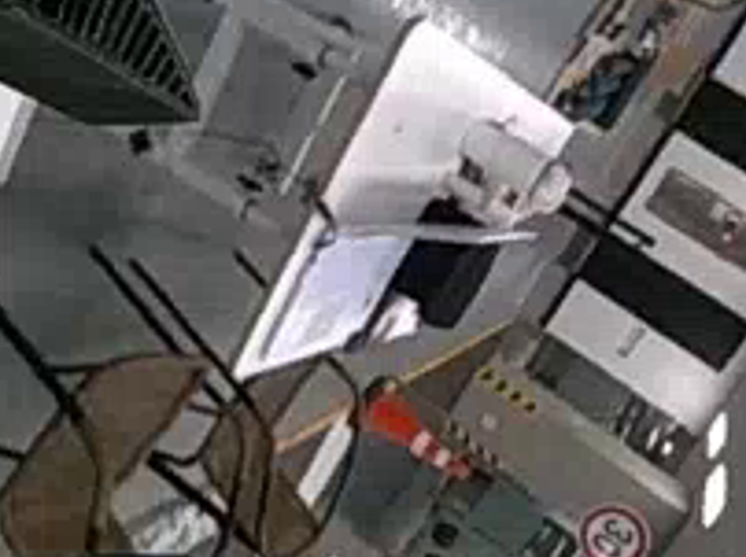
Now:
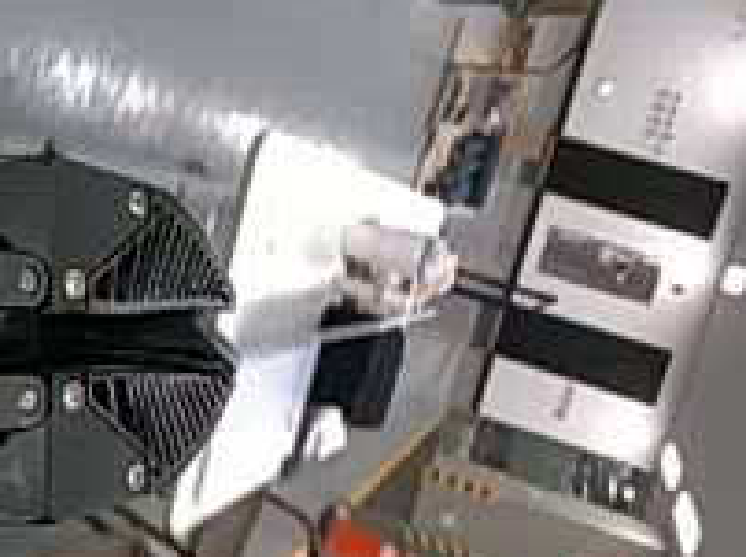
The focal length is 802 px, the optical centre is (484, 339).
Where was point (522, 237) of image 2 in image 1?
[639, 171]
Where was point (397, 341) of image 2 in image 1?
[490, 253]
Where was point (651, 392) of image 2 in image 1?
[721, 358]
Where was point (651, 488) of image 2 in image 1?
[691, 450]
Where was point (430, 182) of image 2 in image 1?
[565, 91]
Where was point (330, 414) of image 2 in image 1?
[406, 304]
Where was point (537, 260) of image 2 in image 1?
[647, 197]
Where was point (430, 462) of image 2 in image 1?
[486, 362]
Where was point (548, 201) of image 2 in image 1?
[676, 140]
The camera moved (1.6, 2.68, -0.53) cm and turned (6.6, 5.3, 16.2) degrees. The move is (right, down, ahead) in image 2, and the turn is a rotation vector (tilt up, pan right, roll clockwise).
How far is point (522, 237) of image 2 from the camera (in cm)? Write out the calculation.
Same point in image 1: (639, 171)
Lens distortion: small
Corrected for the turn = (639, 171) rotated by (-6.6, -5.3, -16.2) degrees = (523, 241)
Disparity in y = 241 - 237 = 4 px, too small to triangulate
Depth by eye ≈ 1048.1 cm
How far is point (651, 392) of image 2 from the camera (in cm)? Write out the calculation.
Same point in image 1: (721, 358)
Lens distortion: small
Corrected for the turn = (721, 358) rotated by (-6.6, -5.3, -16.2) degrees = (653, 393)
Disparity in x = 653 - 651 = 2 px, too small to triangulate
Depth by eye ≈ 1038.1 cm
